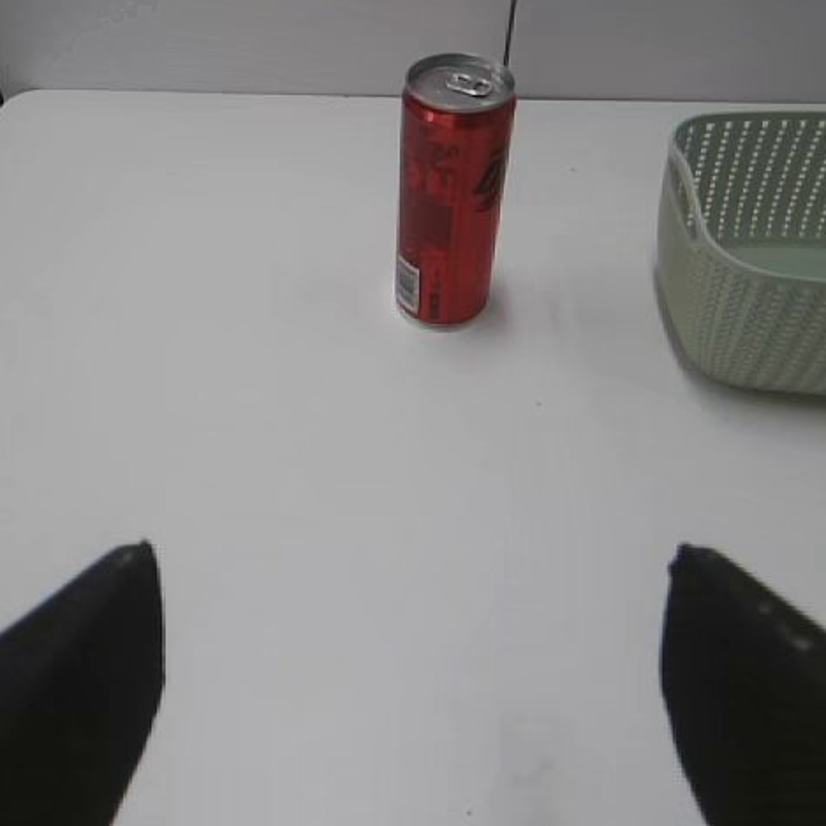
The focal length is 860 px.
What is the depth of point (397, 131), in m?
0.670
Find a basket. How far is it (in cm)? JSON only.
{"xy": [814, 252], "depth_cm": 55.4}
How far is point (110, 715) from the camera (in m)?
0.102
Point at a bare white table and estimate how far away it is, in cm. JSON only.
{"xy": [235, 439], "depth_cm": 45.4}
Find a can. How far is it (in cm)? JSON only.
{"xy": [453, 191], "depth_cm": 44.2}
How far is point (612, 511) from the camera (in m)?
0.424
